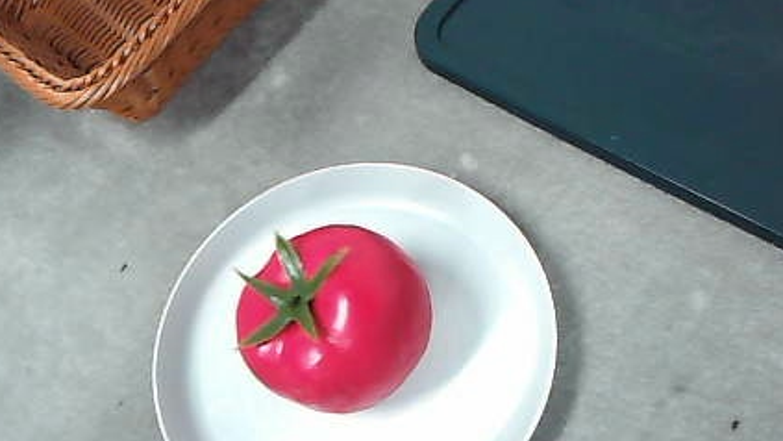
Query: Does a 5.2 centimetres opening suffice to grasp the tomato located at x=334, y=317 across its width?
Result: no
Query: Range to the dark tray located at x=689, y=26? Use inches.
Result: 16.0 inches or so.
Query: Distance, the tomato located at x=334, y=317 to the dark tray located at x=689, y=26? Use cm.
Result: Best guess: 23.5 centimetres.
